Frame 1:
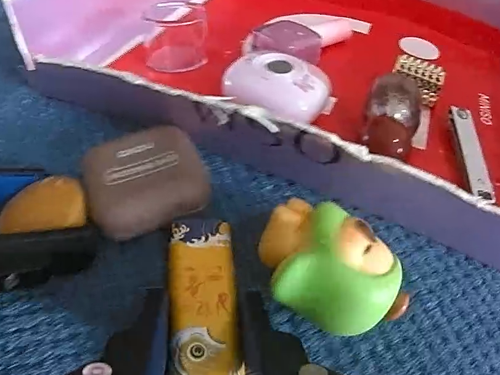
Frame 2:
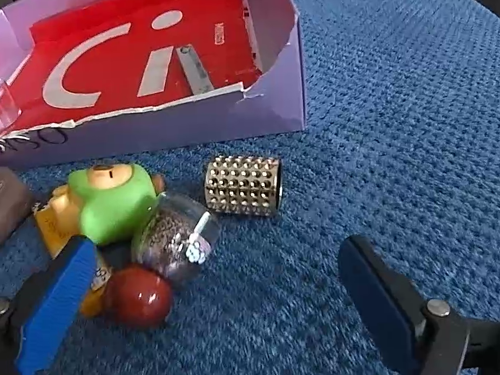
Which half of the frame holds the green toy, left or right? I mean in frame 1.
Right
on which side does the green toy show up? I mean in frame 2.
Left
